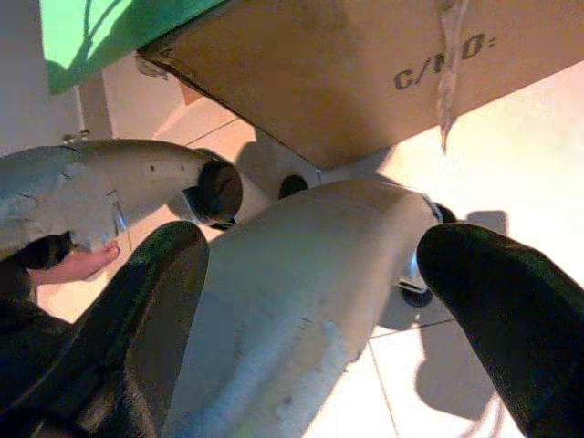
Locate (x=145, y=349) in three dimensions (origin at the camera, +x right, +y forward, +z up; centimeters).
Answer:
(-2.6, 6.5, -2.4)

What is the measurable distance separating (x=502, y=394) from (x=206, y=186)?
1.281 ft

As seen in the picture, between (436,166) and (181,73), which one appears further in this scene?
(436,166)

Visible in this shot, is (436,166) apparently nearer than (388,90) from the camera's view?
No

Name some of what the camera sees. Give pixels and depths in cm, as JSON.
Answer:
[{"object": "cardboard box", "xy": [347, 82], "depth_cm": 40.5}]

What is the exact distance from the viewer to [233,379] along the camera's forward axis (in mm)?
108

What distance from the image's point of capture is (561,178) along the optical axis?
544 millimetres

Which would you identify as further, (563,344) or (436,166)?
(436,166)

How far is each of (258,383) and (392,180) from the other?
57.0cm

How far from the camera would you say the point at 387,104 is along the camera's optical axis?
0.482 m

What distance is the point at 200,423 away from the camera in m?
0.098

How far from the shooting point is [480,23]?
0.365 metres

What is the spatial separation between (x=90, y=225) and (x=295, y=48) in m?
0.232

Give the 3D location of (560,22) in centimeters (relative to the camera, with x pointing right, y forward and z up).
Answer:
(30.0, 41.5, 21.8)

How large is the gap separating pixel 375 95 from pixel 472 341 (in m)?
0.406

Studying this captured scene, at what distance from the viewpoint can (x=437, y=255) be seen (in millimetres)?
99

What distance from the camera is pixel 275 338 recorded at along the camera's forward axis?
0.120 metres

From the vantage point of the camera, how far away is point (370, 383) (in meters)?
0.616
